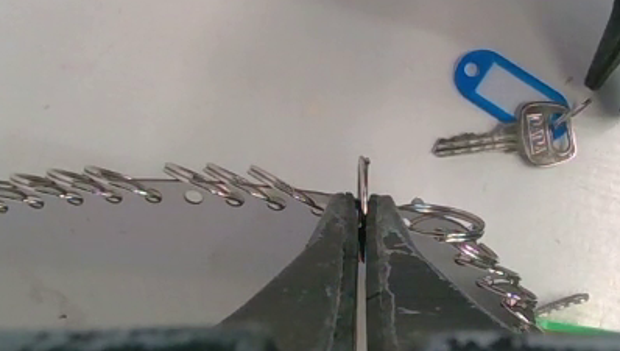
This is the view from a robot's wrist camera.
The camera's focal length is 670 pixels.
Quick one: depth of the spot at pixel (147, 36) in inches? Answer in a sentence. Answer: That's 10.5 inches.
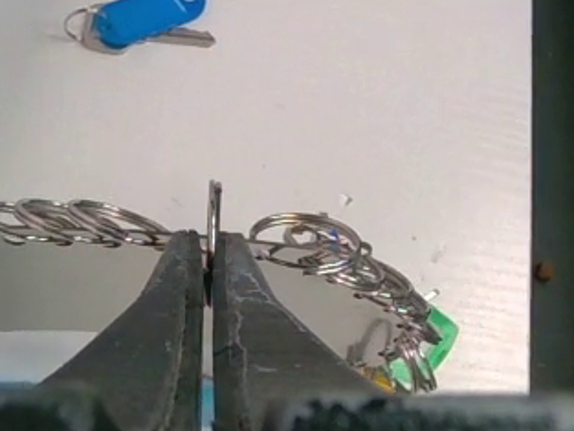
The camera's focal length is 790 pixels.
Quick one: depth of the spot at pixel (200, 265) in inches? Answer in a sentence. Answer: That's 4.9 inches.
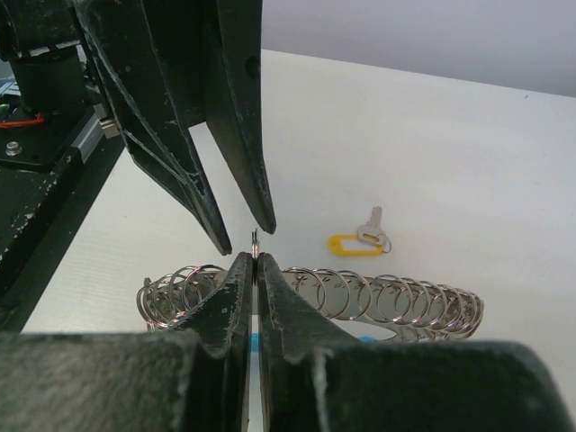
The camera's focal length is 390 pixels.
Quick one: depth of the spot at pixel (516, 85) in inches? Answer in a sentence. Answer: That's 26.9 inches.
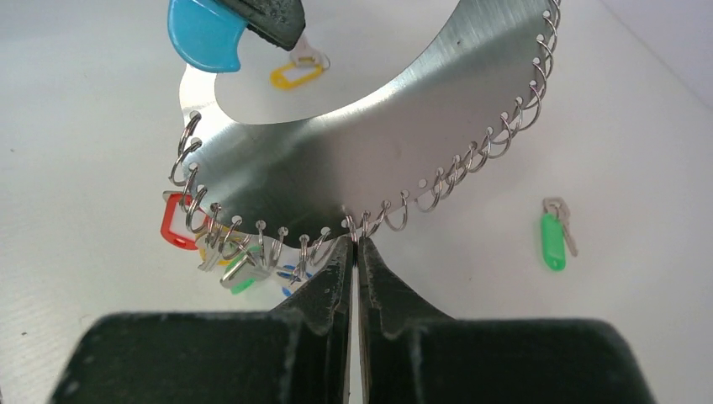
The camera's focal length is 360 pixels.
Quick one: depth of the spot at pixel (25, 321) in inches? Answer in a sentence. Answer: That's 7.3 inches.
